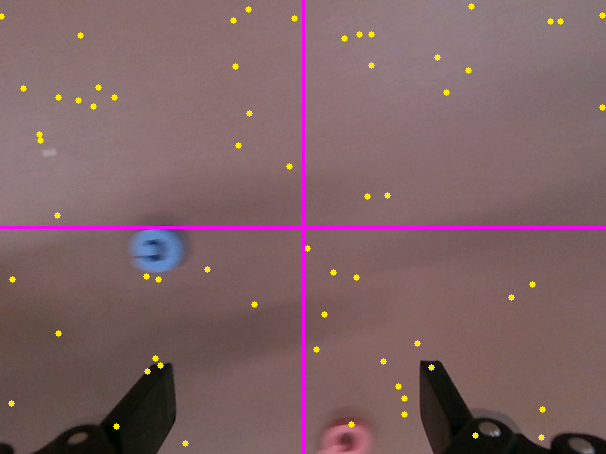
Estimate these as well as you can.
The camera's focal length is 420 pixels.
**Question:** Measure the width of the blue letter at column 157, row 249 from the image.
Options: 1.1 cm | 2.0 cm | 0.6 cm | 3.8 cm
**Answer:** 3.8 cm

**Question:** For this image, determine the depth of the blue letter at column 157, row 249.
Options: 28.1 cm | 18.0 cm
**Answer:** 28.1 cm

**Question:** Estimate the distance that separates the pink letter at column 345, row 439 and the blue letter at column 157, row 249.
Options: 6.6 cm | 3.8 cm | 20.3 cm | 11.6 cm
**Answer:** 20.3 cm

